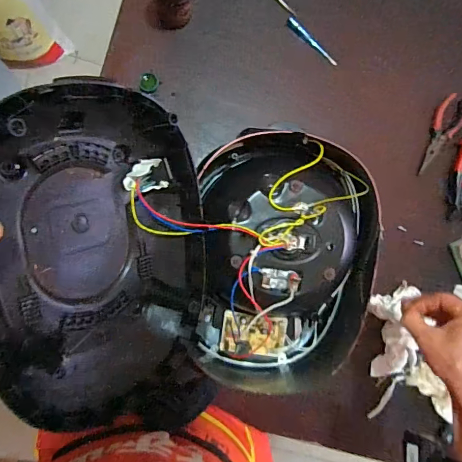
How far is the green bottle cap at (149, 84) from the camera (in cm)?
65.1
